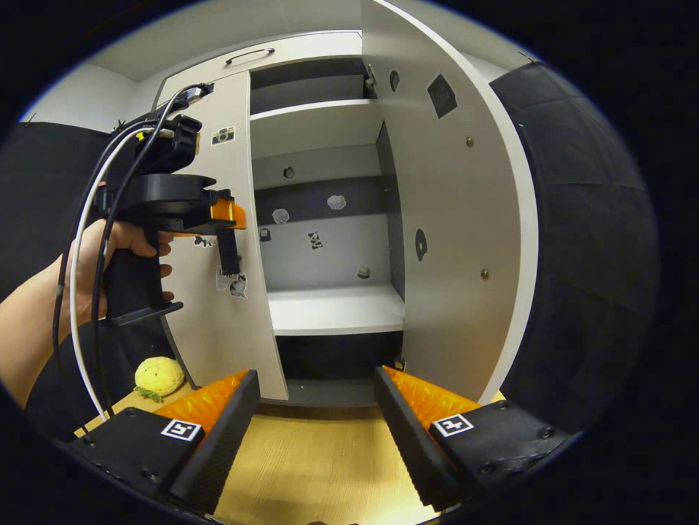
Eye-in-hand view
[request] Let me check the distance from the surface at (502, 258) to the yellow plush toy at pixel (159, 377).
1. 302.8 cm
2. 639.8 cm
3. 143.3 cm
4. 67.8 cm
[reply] 4. 67.8 cm
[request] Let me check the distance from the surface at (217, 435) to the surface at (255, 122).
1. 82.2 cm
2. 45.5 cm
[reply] 2. 45.5 cm
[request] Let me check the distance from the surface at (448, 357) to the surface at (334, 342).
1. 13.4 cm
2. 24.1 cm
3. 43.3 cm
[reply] 3. 43.3 cm
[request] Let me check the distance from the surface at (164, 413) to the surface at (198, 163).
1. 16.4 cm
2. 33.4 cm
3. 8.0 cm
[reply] 2. 33.4 cm
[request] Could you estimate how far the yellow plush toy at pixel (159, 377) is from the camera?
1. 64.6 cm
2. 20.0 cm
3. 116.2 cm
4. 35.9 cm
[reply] 4. 35.9 cm
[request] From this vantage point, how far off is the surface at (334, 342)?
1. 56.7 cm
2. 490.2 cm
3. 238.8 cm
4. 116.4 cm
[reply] 1. 56.7 cm
